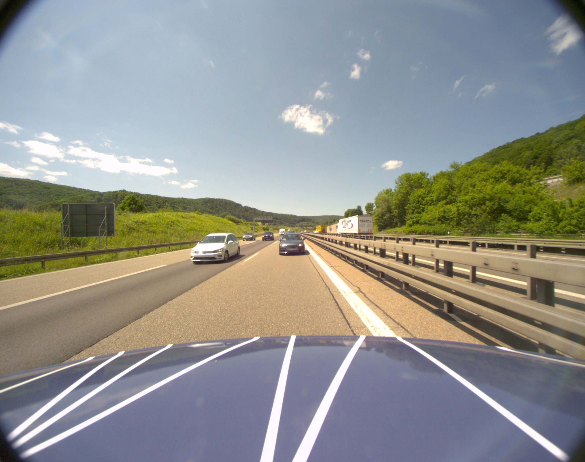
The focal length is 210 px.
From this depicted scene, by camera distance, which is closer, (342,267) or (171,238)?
(342,267)

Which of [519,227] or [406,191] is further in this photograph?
[406,191]

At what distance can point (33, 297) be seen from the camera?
5.98 metres

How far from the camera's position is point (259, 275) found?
314 inches

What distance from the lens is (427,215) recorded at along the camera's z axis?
36.0 meters

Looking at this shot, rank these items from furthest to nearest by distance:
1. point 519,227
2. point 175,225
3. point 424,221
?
point 424,221
point 175,225
point 519,227

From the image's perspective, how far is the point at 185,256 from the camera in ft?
50.7

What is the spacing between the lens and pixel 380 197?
50951 mm

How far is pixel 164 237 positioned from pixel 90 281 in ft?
60.5

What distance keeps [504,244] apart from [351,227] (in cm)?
2102

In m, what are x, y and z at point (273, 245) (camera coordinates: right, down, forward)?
(-2.32, 1.44, 23.88)

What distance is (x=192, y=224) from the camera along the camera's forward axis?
3719 cm

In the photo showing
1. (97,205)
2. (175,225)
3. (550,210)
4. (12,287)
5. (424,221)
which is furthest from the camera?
(424,221)

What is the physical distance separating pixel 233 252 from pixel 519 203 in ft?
95.1

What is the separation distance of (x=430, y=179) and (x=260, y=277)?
141 feet

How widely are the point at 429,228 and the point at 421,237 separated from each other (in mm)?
4723

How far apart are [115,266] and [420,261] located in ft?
48.7

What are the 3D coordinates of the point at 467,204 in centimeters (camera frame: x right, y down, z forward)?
(2326, -381, 2746)

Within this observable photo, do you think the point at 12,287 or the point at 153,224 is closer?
the point at 12,287

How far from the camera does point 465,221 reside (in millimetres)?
26476

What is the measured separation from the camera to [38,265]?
36.7ft

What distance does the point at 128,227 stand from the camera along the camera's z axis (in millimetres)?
21494

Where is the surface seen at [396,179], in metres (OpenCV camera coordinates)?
(22.99, -11.99, 46.09)
